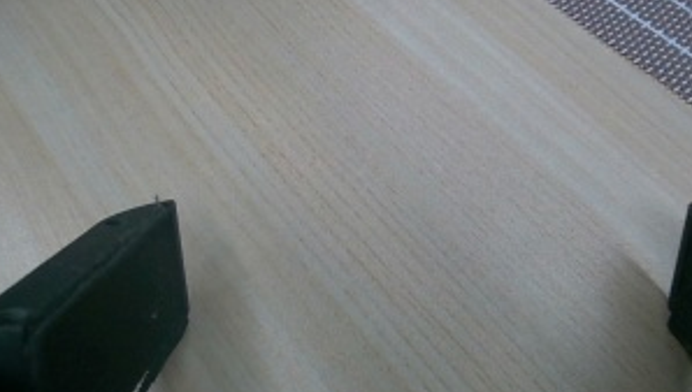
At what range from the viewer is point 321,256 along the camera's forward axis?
0.449 ft

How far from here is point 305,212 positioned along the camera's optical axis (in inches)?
5.62

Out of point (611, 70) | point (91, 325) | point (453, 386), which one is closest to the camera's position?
point (91, 325)

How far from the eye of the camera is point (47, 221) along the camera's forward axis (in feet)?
0.469

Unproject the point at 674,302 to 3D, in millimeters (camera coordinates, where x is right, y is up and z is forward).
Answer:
(68, -22, 99)

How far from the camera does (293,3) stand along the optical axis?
0.178 metres

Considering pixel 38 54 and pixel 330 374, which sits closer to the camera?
pixel 330 374

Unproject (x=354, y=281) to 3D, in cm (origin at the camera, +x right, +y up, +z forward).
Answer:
(0.2, -2.3, 13.3)

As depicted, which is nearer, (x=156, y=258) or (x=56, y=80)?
(x=156, y=258)

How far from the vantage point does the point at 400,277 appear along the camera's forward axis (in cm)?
13.3

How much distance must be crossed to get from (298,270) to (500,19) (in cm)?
11.1

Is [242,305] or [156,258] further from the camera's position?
[242,305]

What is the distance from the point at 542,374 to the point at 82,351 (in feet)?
0.329

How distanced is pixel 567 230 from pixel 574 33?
0.075 meters

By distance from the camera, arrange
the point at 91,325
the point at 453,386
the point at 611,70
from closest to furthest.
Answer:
the point at 91,325 < the point at 453,386 < the point at 611,70

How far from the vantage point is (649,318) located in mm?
120

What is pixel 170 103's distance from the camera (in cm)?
16.2

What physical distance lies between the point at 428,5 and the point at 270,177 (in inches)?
3.32

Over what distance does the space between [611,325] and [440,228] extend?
0.165ft

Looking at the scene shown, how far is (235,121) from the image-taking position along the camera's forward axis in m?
0.157

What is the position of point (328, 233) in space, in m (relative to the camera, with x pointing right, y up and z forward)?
(-0.004, -0.010, 0.140)

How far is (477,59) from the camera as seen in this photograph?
164 mm

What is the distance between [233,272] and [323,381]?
1.43 inches
